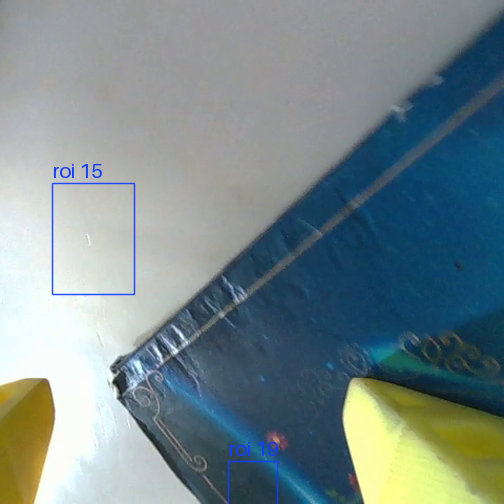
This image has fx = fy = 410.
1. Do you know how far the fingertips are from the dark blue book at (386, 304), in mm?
46 millimeters.
